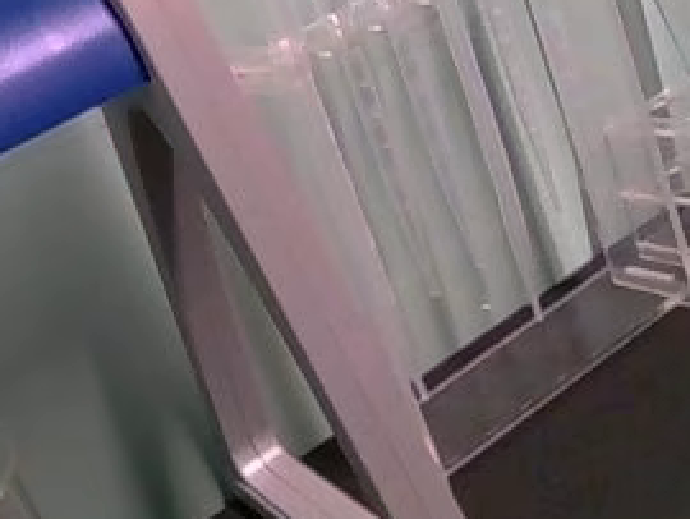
- depth to the point at (x=675, y=443): 0.45 m
- 3D distance between the point at (x=422, y=218) and the point at (x=244, y=180): 0.24 m
- the point at (x=665, y=446) camera distance: 0.45 m
- closer: the point at (x=65, y=170) or the point at (x=422, y=218): the point at (x=65, y=170)
- the point at (x=433, y=31) camera depth: 0.52 m
- range the point at (x=433, y=31) to the point at (x=665, y=446): 0.22 m
